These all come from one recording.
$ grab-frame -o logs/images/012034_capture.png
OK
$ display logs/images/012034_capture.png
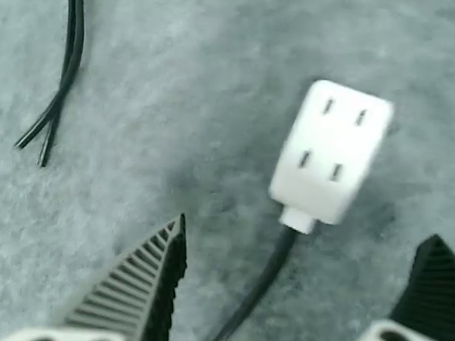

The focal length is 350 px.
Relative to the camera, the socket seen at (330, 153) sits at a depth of 12.9 cm.
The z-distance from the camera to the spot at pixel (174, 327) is 15.4 cm.
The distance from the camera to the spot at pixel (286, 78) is 15.8 cm.
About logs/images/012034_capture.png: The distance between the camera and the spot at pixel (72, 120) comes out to 18.2 cm.
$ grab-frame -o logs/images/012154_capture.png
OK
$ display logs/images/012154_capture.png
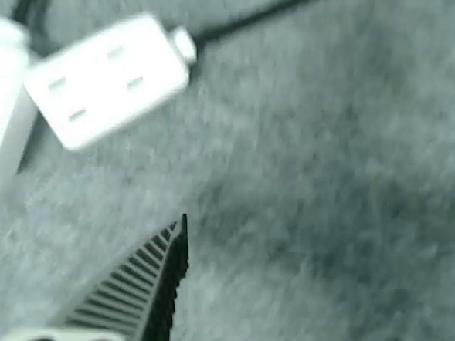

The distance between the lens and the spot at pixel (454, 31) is 14.4 cm.
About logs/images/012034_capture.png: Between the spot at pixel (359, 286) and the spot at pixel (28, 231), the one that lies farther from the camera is the spot at pixel (28, 231).
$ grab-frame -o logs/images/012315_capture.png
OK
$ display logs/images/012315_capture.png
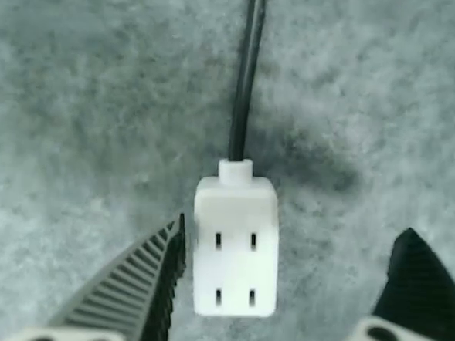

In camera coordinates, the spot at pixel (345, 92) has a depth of 12.4 cm.
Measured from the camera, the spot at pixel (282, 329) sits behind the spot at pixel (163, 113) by 3.7 cm.
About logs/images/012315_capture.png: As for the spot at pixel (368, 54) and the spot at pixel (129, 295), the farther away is the spot at pixel (368, 54).
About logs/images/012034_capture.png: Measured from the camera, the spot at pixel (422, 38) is 14.7 cm away.
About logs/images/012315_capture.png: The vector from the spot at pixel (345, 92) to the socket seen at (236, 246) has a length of 6.7 cm.
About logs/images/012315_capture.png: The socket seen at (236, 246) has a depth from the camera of 12.2 cm.
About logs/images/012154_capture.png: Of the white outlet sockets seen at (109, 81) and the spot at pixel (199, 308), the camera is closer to the white outlet sockets seen at (109, 81).
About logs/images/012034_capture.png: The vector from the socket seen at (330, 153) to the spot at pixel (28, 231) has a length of 15.3 cm.
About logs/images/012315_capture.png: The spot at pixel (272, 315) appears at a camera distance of 16.3 cm.
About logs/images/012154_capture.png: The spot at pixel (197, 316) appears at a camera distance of 14.5 cm.
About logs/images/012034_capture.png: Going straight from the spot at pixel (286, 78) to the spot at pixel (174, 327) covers 12.2 cm.
